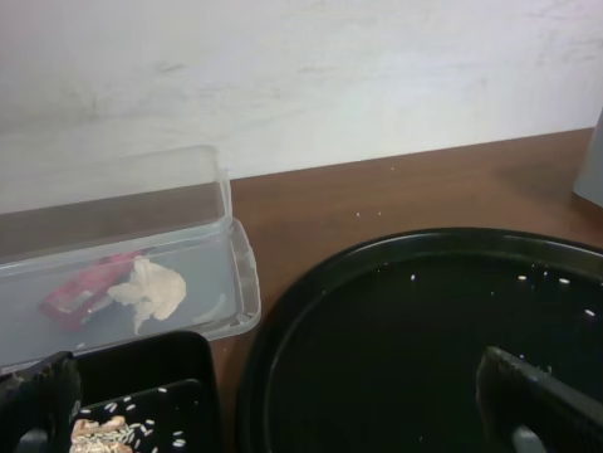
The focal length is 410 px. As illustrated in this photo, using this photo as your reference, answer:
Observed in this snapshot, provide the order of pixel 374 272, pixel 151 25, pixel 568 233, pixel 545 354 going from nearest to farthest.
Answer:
pixel 545 354, pixel 374 272, pixel 568 233, pixel 151 25

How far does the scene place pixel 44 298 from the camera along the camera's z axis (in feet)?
1.18

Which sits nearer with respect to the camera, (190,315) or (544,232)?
(190,315)

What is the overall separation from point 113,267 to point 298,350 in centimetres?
18.9

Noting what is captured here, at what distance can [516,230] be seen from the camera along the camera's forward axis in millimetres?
402

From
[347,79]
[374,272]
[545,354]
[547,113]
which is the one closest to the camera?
[545,354]

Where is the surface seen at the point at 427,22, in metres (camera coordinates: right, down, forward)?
(0.173, -0.281, 0.568)

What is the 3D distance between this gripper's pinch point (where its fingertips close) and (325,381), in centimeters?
20.8

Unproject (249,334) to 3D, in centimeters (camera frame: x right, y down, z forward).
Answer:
(-4.4, 8.9, 33.6)

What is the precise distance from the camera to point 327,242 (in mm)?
448

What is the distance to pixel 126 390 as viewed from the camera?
0.937 ft

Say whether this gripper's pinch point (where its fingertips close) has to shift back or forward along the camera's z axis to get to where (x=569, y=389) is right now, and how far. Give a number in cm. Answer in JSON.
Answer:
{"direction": "back", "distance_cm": 2.1}

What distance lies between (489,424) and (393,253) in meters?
0.31

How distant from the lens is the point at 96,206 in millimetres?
562

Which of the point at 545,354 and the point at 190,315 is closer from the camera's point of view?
the point at 545,354

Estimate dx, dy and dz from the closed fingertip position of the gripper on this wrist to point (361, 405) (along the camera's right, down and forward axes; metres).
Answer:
(0.045, 0.084, 0.175)

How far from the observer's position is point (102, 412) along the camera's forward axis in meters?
0.28

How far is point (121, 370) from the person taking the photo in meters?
0.28

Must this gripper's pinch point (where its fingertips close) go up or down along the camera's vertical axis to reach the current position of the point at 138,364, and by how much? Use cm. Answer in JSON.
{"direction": "down", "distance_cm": 6.3}

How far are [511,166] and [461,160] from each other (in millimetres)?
67

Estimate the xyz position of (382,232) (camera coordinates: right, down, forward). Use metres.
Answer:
(0.089, 0.006, 0.460)

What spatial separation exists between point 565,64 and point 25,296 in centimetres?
78.0

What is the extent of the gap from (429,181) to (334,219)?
160 millimetres

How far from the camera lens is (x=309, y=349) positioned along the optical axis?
313 millimetres

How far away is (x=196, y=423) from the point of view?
0.27 meters

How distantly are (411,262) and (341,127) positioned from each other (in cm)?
28.9

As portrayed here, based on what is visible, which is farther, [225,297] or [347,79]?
[347,79]
